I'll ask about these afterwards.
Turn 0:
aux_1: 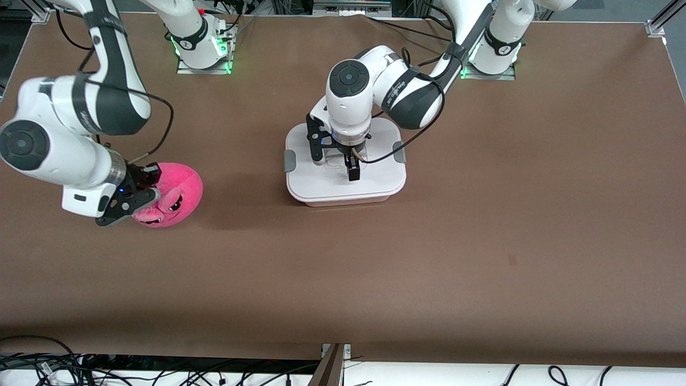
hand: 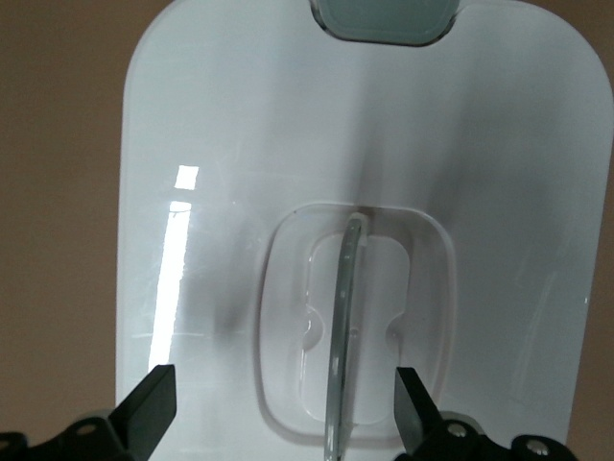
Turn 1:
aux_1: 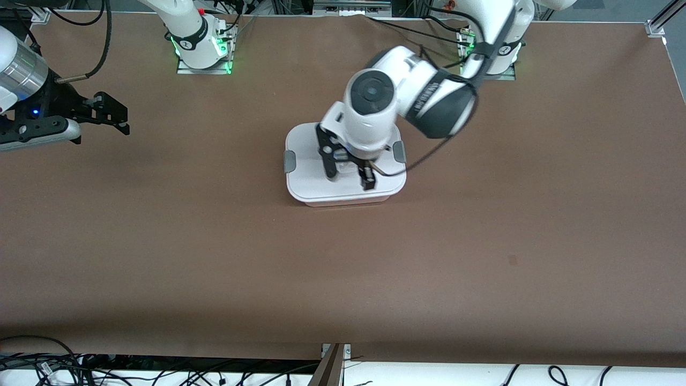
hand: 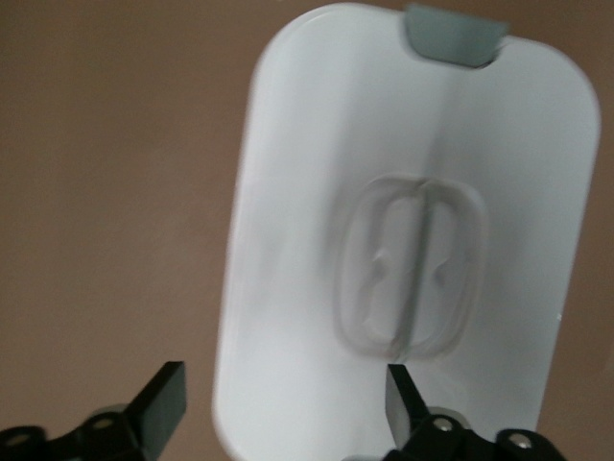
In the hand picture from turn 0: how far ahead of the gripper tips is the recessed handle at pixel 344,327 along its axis around 3.5 cm
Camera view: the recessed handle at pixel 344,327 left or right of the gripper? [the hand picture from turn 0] right
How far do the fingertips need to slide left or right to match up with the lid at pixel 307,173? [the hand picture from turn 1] right 0.9 cm
